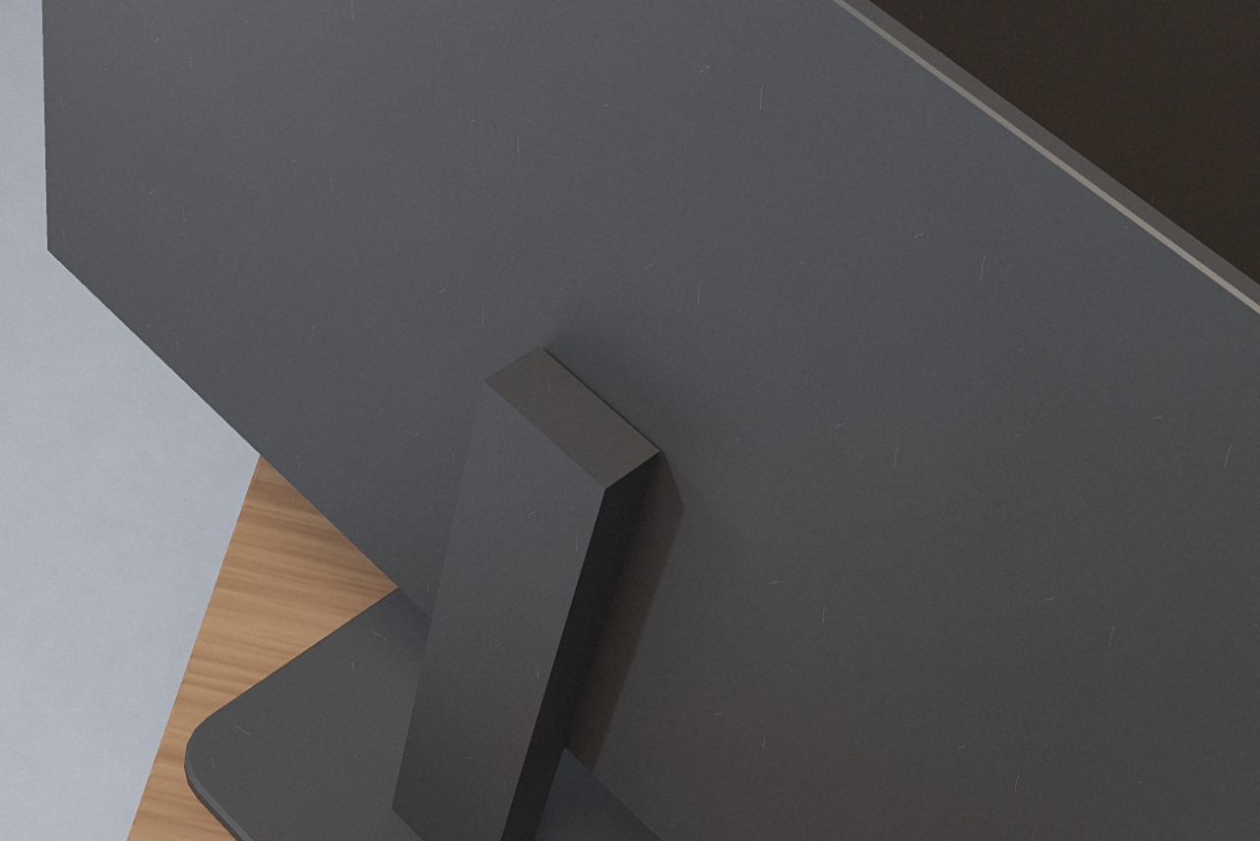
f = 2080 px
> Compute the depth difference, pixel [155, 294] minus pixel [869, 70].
approx. 330 mm
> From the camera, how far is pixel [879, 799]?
approx. 663 mm
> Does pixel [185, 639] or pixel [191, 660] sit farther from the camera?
pixel [185, 639]
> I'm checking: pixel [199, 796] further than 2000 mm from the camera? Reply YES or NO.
NO
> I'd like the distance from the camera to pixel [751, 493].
approx. 634 mm
